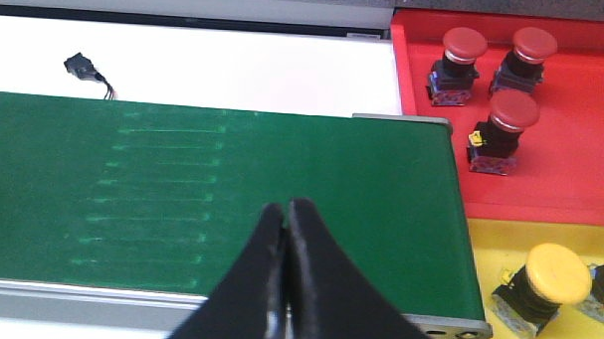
> From the camera, how far is the red tray @ x=556, y=182 (centimetres)? Spell it out.
forty-three centimetres
> Sideways and up-down adjustment to point the claw at the yellow button @ x=558, y=275 (centimetres)? Spell it out.
right: sixteen centimetres, down: thirteen centimetres
> Tell me how to nudge the arm so it's aiming right at the yellow tray @ x=503, y=244. Give it in centimetres. Spell it out.
right: seventeen centimetres, down: seventeen centimetres
> How far should I advance the hand so its fingertips are level with the red button @ x=514, y=107 (centimetres)? Spell it out.
twenty-seven centimetres
> Is it a move to the right to line the TCP up with the red tray @ x=556, y=182? Reply YES or NO.
YES
> Going 9.9 centimetres along the direction the fingers point: short of the yellow tray @ x=503, y=244 still? Reply YES or NO.
YES
> Q: lateral offset of the red button @ x=514, y=107 from the end effector's fingertips. Give it in centimetres. Spell it out.
right: eighteen centimetres
